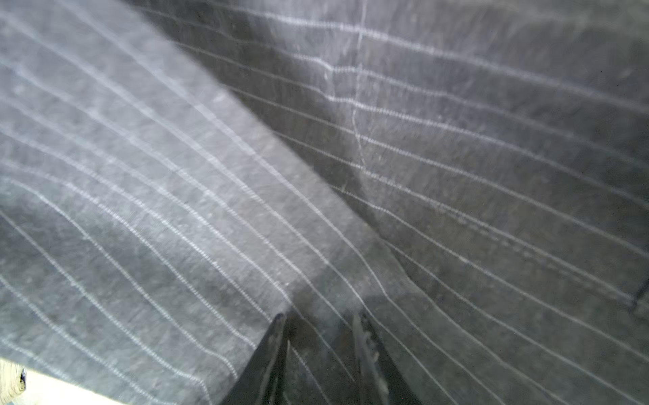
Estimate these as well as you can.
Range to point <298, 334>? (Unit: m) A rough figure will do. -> 0.09
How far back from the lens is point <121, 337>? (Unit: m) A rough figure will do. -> 0.08
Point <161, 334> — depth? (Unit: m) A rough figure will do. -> 0.09
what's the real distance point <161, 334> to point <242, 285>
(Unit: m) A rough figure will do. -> 0.03
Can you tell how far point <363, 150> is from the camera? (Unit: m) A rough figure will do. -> 0.10
